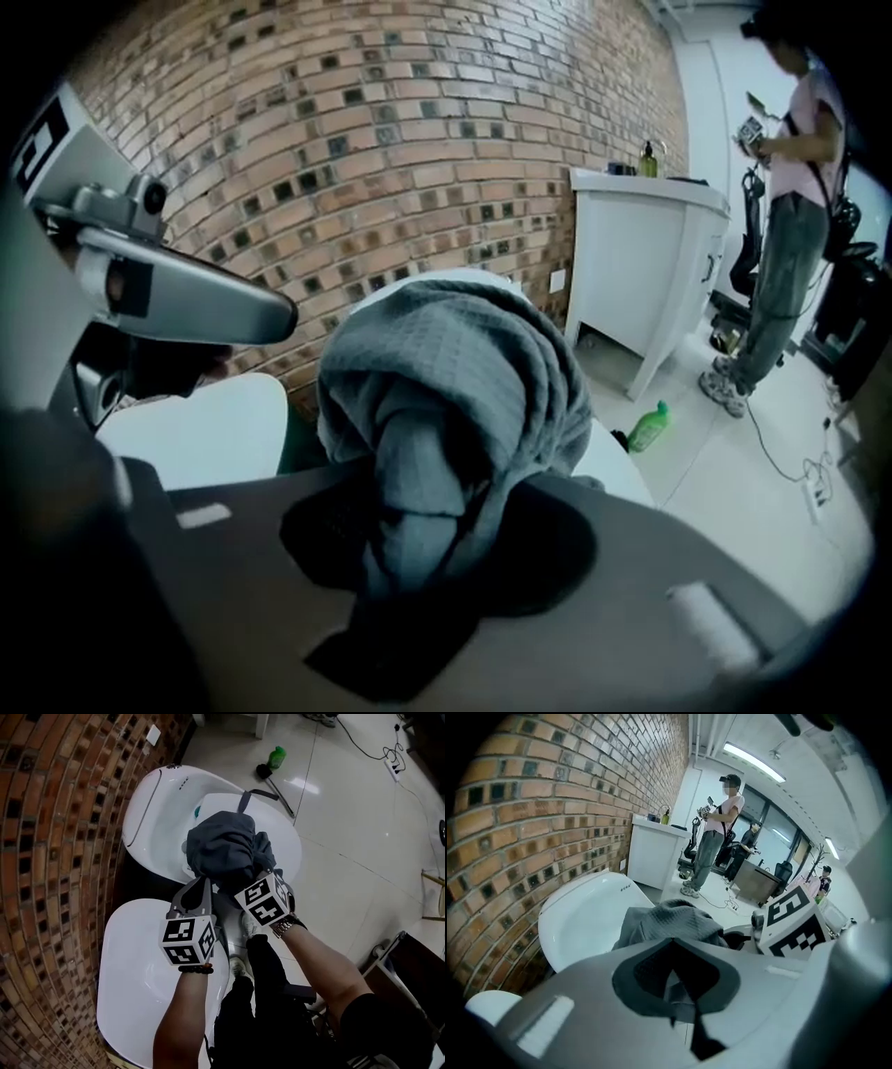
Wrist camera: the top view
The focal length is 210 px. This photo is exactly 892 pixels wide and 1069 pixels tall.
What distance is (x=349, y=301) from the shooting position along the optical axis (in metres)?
1.011
